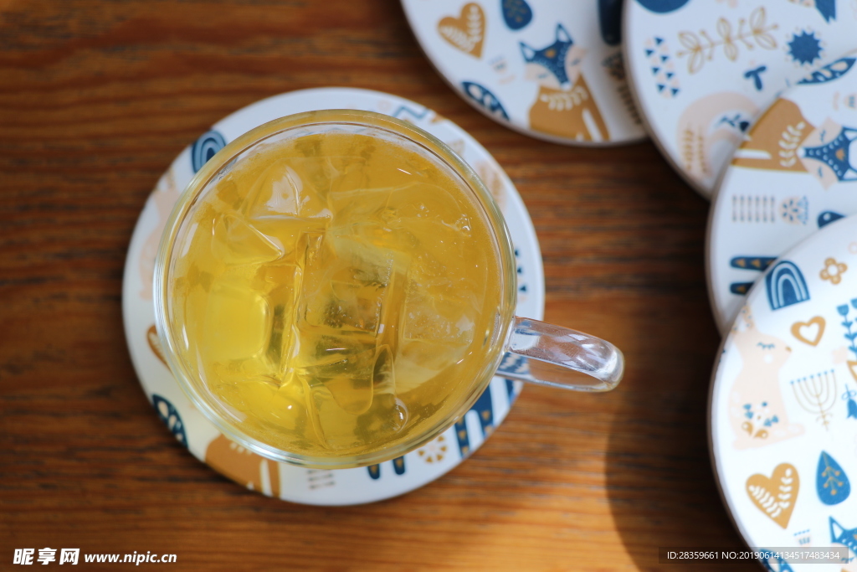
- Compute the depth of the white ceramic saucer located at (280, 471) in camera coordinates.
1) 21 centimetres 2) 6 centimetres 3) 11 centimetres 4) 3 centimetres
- 1
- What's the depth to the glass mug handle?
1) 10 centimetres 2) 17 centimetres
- 2
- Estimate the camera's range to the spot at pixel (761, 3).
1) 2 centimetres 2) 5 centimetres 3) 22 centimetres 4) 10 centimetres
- 3
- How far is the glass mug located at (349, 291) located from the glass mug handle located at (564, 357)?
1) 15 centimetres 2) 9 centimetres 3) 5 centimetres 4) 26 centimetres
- 3
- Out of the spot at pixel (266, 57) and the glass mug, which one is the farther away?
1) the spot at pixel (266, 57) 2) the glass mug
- 1
